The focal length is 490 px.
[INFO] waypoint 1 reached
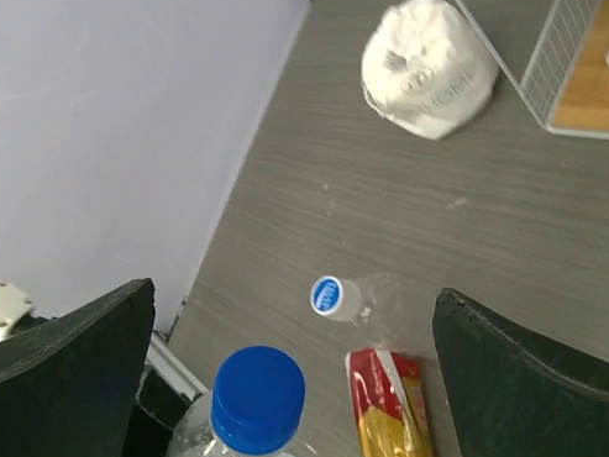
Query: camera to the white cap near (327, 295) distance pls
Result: Somewhere near 34.9 centimeters.
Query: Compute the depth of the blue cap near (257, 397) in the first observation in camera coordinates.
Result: About 15.0 centimeters.
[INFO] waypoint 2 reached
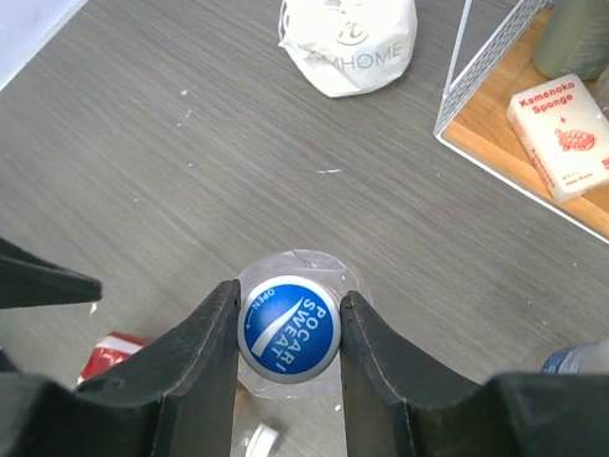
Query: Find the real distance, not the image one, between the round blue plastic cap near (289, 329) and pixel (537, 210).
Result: Estimated: 41.6 centimeters.
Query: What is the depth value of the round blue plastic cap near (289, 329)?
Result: I'd estimate 13.1 centimeters.
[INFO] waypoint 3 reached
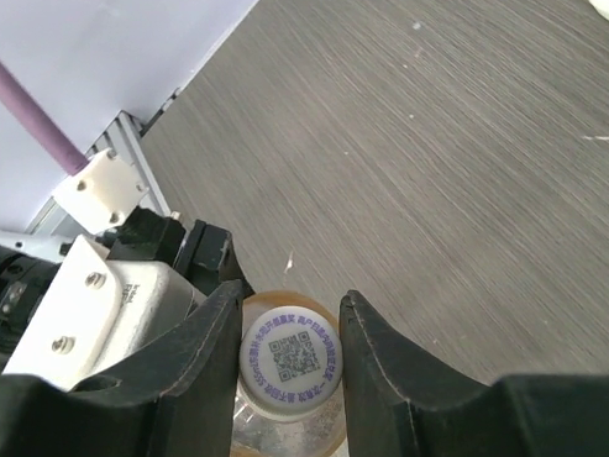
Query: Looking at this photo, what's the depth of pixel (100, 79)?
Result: 66.8 centimeters.
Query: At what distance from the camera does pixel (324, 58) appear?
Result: Maybe 53.2 centimeters.
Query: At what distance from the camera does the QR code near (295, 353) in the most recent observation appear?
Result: About 13.3 centimeters.
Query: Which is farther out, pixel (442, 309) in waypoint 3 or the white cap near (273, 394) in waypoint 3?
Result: I'd go with pixel (442, 309) in waypoint 3.
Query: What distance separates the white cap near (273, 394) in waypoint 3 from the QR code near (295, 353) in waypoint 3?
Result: Looks like 1.2 centimeters.
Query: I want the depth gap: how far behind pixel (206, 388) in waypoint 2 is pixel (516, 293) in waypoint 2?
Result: Around 36.4 centimeters deeper.
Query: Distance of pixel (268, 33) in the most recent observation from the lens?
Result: Looks like 58.9 centimeters.
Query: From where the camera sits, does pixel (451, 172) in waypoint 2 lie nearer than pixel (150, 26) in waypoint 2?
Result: Yes
